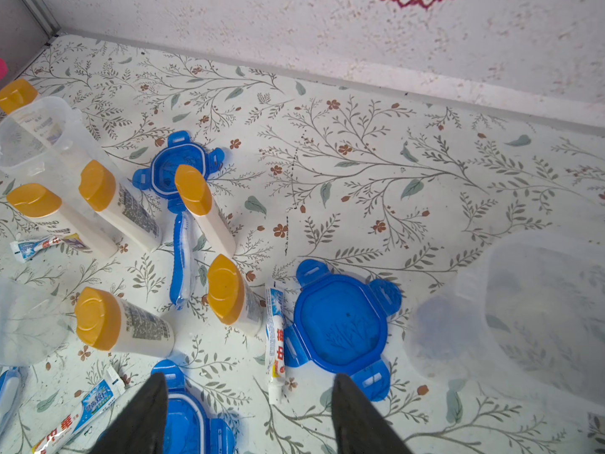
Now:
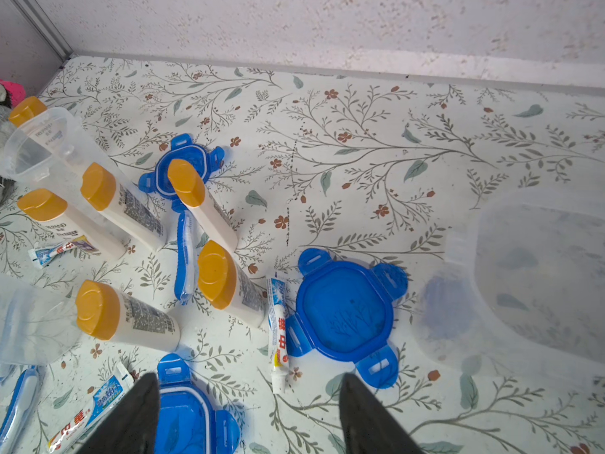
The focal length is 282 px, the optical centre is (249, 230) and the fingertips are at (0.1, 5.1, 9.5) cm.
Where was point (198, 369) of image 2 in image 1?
[192, 376]
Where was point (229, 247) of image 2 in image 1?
[228, 254]
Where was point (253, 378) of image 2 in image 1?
[248, 387]
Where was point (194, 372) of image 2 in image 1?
[188, 379]
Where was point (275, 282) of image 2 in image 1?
[274, 293]
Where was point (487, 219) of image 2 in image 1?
[495, 255]
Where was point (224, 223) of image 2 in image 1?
[224, 229]
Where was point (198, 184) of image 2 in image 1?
[206, 193]
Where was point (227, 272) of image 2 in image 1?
[237, 289]
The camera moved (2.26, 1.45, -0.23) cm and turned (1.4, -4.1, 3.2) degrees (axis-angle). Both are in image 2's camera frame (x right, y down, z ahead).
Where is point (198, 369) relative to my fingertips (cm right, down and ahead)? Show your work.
In image 1: (192, 376)
Lens distortion: small
Without the rotation = (192, 376) rotated by (-1.4, 4.1, -3.2) degrees = (221, 386)
Disparity in x = 221 - 198 = 23 px
Pixels from centre = 221 - 249 = -28 px
Depth = (focal length * move right - pixels from centre * move ahead) / disparity = (282 * 2.26 - (-28) * (-0.23)) / 23 = (637.32 - 6.44) / 23 = 630.88 / 23 = 27.4 cm
Right of the camera: about -4.9 cm
Down from the camera: about 12.6 cm
From the fingertips = (right, down, depth) - fingertips = (-4.9, 12.6, 27.4) - (0.1, 5.1, 9.5) = (-5.0, 7.5, 17.9) cm
If I closed now, would that point be between the fingertips? no
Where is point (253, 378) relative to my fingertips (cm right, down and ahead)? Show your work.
In image 1: (248, 387)
Lens distortion: small
Without the rotation = (248, 387) rotated by (-1.4, 4.1, -3.2) degrees = (277, 396)
Disparity in x = 277 - 253 = 24 px
Pixels from centre = 277 - 249 = 28 px
Depth = (focal length * move right - pixels from centre * move ahead) / disparity = (282 * 2.26 - 28 * (-0.23)) / 24 = (637.32 - (-6.44)) / 24 = 643.76 / 24 = 26.8 cm
Right of the camera: about 0.4 cm
Down from the camera: about 13.1 cm
From the fingertips = (right, down, depth) - fingertips = (0.4, 13.1, 26.8) - (0.1, 5.1, 9.5) = (0.3, 8.0, 17.3) cm
If I closed now, would that point be between the fingertips? no
